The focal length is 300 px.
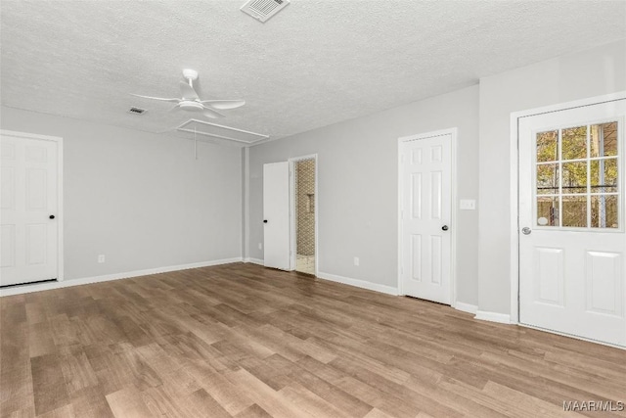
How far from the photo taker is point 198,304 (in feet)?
12.2

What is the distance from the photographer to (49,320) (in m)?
3.23

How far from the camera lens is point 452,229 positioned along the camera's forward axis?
3674 millimetres

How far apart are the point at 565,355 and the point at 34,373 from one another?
4085 millimetres

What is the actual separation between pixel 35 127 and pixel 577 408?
6.71 meters

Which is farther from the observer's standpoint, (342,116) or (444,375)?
(342,116)

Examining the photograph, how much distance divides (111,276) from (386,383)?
4.97 meters

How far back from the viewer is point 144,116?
4555mm

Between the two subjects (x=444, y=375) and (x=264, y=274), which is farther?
(x=264, y=274)

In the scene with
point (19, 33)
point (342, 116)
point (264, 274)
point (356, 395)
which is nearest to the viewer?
point (356, 395)

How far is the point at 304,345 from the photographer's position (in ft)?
8.56

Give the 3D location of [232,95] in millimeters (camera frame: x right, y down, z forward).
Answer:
(-1009, -1419, 3721)

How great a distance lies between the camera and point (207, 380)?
2076 mm

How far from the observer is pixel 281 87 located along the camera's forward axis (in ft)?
11.6

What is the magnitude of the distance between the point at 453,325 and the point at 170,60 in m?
3.83

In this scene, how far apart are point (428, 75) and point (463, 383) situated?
2888mm

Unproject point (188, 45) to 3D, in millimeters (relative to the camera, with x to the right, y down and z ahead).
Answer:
(-1082, -1418, 2582)

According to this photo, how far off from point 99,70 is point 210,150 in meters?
3.31

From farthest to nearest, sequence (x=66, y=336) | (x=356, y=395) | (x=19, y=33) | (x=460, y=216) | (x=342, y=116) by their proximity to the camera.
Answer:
1. (x=342, y=116)
2. (x=460, y=216)
3. (x=66, y=336)
4. (x=19, y=33)
5. (x=356, y=395)

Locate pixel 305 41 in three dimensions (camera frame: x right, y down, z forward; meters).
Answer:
(-0.06, -1.42, 2.53)

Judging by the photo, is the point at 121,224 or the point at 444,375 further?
the point at 121,224

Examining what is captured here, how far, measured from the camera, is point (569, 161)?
2830 millimetres

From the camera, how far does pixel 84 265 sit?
15.8ft
